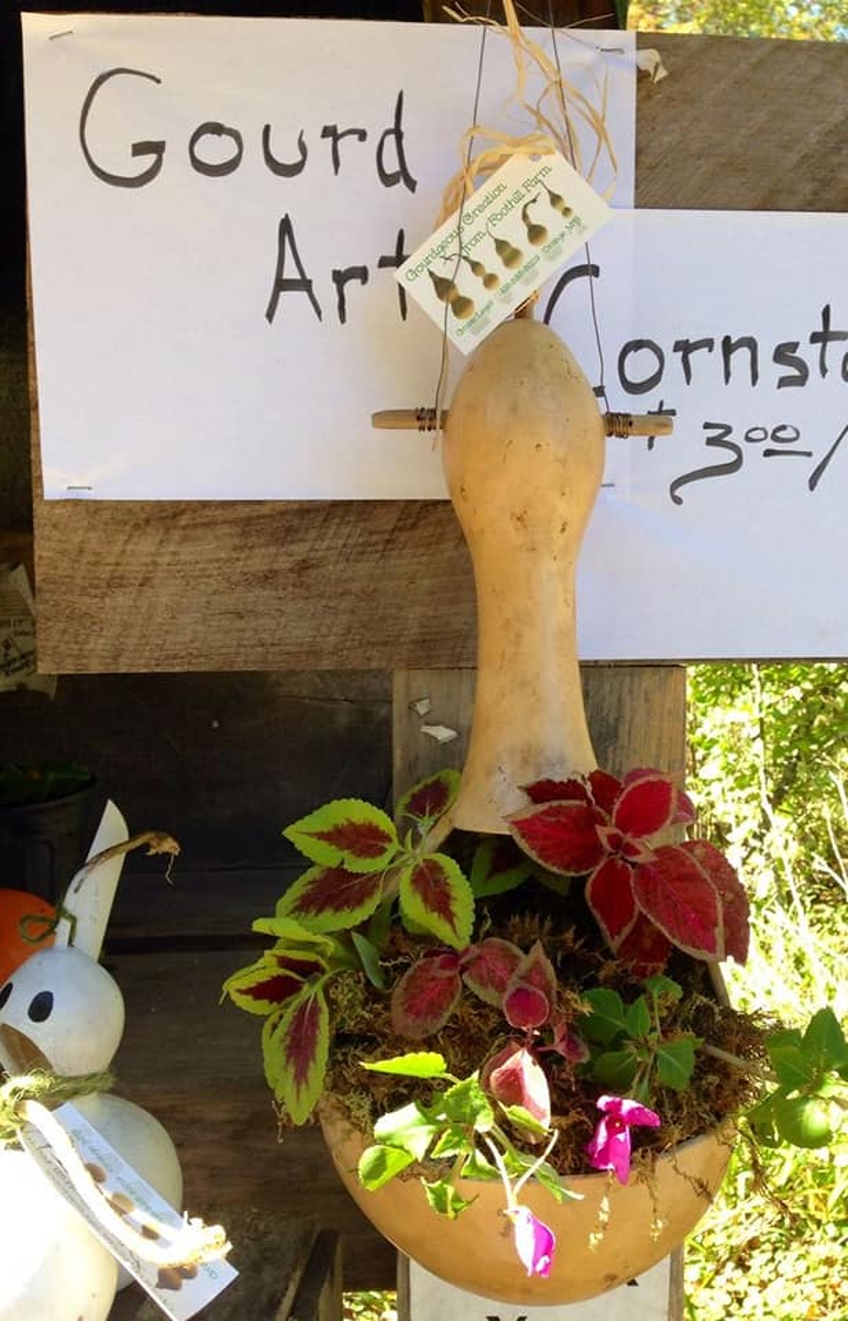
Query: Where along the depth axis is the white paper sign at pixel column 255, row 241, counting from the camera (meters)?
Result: 0.889 meters
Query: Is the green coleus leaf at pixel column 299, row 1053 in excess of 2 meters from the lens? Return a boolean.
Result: False
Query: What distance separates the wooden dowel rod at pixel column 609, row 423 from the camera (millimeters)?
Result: 851 millimeters
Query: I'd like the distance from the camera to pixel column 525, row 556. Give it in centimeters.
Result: 81.5 centimeters
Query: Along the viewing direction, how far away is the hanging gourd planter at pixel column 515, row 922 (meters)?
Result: 0.825 meters
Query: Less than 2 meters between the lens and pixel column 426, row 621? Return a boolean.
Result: True
